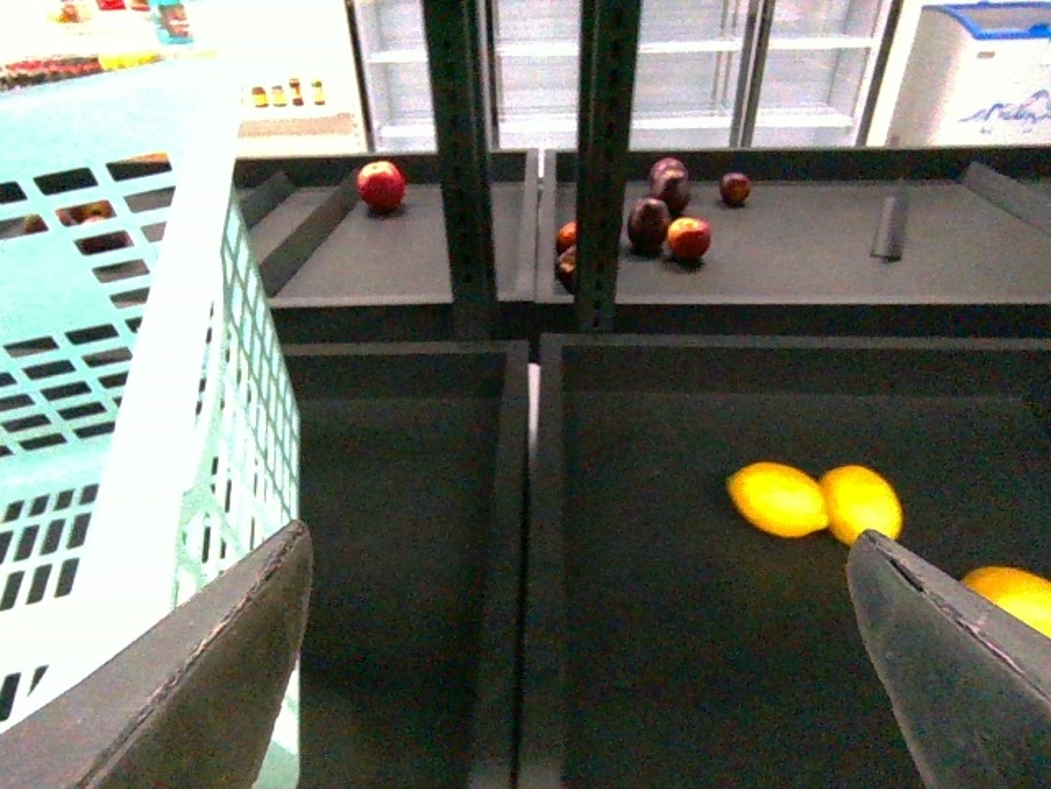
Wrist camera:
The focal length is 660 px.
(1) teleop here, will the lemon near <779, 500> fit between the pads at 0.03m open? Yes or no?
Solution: no
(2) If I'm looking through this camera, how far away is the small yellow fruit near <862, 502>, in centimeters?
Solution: Approximately 58.0cm.
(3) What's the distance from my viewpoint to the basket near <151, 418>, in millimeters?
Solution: About 169mm from the camera.
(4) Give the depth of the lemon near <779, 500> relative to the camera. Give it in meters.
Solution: About 0.600m.
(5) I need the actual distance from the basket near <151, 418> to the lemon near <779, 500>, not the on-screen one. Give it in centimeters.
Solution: 55.0cm or so.
